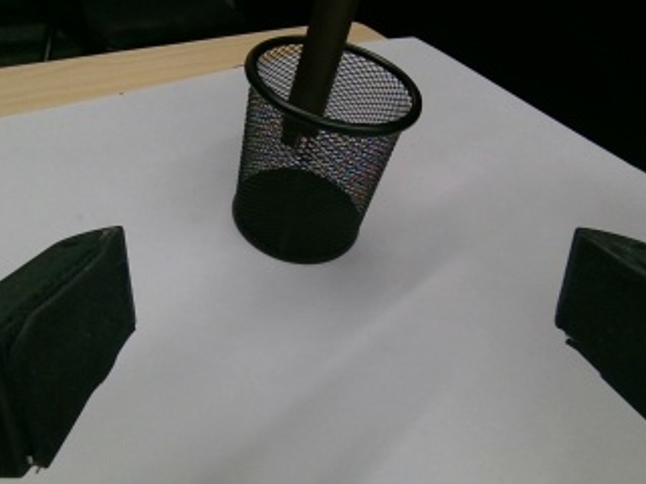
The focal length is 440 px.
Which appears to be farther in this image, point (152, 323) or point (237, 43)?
point (237, 43)

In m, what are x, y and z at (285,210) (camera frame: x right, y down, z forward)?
(-0.020, -0.017, 0.236)

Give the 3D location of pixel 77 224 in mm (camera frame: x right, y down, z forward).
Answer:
(-137, -10, 243)

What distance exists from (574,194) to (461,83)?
18.6 cm

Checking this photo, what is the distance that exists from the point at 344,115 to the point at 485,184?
0.520 ft

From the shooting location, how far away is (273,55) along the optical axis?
0.23 meters

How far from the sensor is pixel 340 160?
0.21m

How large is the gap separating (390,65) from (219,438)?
20.7 cm

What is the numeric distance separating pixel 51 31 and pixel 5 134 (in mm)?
815

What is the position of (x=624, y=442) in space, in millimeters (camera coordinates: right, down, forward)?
(161, 107, 233)

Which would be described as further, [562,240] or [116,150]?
[562,240]

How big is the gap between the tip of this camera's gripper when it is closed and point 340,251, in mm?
158

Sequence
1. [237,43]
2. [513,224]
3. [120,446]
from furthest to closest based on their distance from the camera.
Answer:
1. [237,43]
2. [513,224]
3. [120,446]

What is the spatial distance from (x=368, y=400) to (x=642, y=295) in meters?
0.16

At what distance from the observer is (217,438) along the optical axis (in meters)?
0.18

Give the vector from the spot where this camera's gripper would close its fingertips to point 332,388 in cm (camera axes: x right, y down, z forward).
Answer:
(-0.4, 6.9, 10.2)

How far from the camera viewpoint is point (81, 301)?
7.2 centimetres

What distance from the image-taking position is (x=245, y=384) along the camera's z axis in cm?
20.5

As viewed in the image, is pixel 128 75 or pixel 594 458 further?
pixel 128 75

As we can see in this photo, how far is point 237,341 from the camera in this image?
0.22 m

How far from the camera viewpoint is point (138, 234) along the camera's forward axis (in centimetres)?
24.8

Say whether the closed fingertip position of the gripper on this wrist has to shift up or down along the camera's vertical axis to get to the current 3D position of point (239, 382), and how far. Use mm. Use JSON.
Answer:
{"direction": "down", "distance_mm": 64}

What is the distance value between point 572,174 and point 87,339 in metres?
0.45

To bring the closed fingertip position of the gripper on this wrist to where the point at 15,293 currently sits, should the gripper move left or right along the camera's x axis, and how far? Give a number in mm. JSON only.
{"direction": "left", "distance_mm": 53}

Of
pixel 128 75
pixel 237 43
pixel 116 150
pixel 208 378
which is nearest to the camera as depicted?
pixel 208 378

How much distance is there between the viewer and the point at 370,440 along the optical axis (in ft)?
0.66

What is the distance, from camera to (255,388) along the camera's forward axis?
204mm
